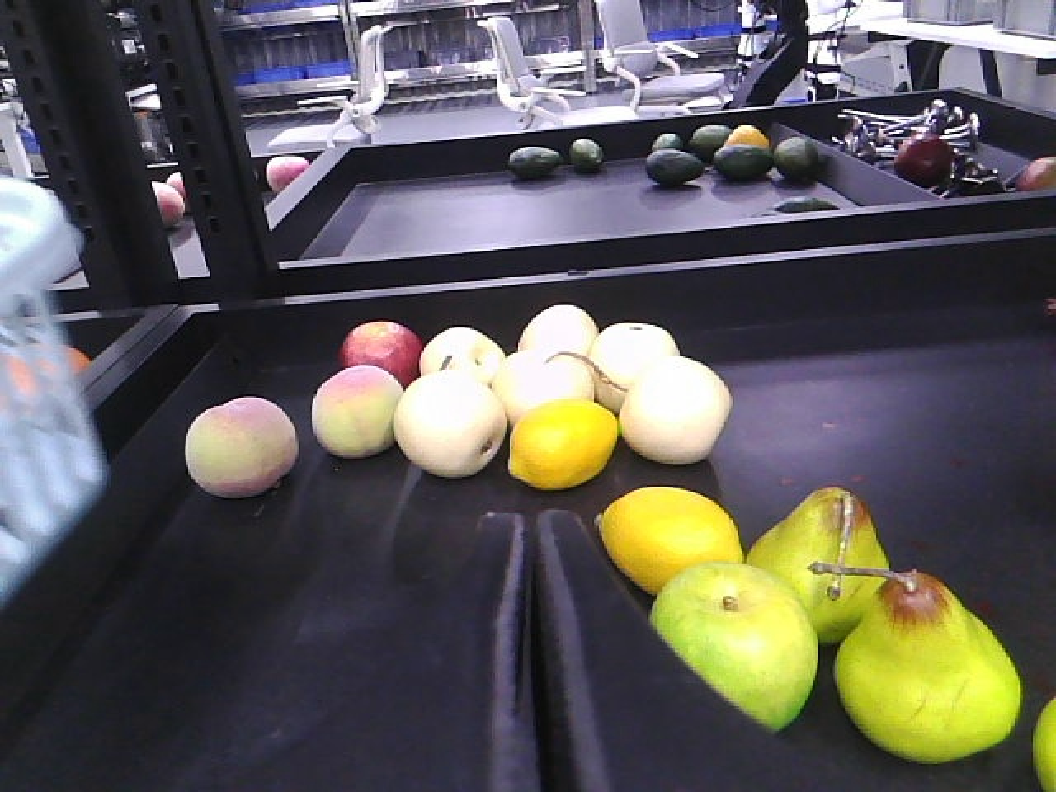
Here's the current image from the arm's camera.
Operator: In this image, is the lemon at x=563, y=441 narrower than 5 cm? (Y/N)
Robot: N.
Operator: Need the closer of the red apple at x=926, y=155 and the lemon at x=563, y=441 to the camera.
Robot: That would be the lemon.
